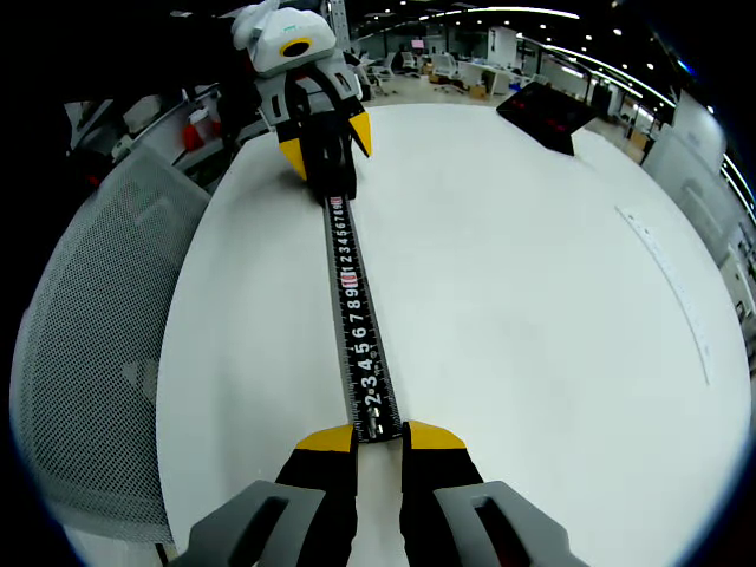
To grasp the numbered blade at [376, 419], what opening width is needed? Around 2.4 cm across.
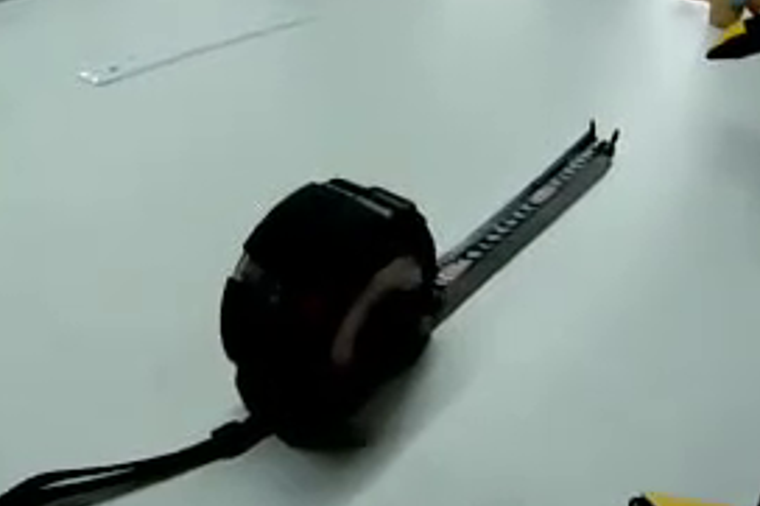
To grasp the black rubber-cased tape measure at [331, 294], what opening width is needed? Around 9.0 cm across.
